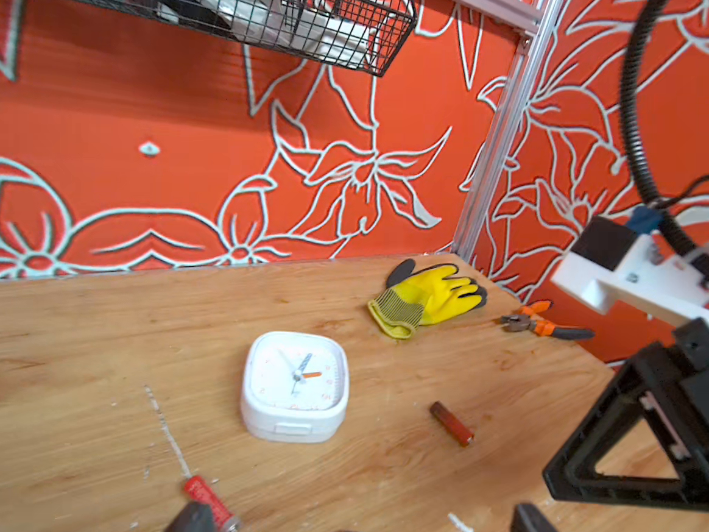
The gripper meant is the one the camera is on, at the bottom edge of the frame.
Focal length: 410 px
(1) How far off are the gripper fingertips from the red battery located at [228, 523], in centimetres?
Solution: 21.9cm
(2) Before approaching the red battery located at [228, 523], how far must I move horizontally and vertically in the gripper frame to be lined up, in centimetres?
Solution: Left by 9.4cm / down by 16.1cm
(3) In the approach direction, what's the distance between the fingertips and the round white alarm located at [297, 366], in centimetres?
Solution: 24.7cm
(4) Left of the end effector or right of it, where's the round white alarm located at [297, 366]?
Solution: Left
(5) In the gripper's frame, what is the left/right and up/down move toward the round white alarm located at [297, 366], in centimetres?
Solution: Left by 6.8cm / down by 14.0cm
